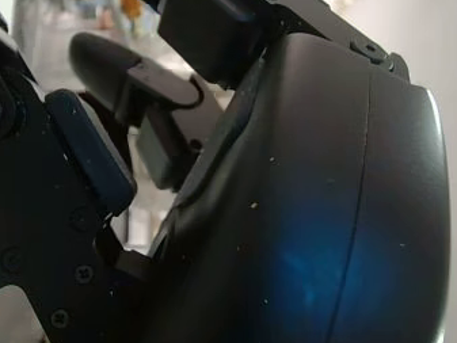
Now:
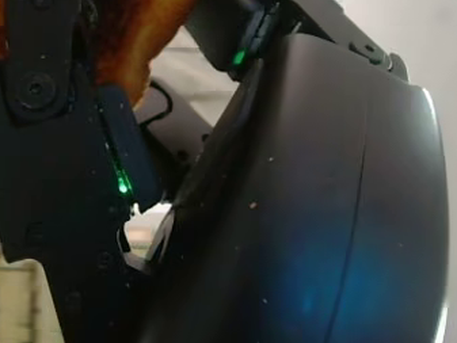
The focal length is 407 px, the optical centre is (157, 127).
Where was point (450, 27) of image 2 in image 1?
out of view
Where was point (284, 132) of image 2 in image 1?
on the gripper
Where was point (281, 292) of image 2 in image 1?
on the gripper
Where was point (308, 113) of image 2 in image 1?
on the gripper
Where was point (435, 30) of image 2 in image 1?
out of view
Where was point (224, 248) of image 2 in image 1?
on the gripper
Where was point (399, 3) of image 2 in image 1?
out of view
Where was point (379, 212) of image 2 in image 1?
on the gripper
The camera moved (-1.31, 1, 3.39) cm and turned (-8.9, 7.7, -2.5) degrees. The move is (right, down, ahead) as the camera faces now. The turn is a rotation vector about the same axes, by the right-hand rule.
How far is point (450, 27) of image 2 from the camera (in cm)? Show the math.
Match in image 1: out of view, so can't triangulate
Depth ≈ 256.0 cm
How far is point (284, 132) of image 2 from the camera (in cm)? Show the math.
Match in image 1: it moves with the camera, so can't triangulate
Depth ≈ 6.5 cm
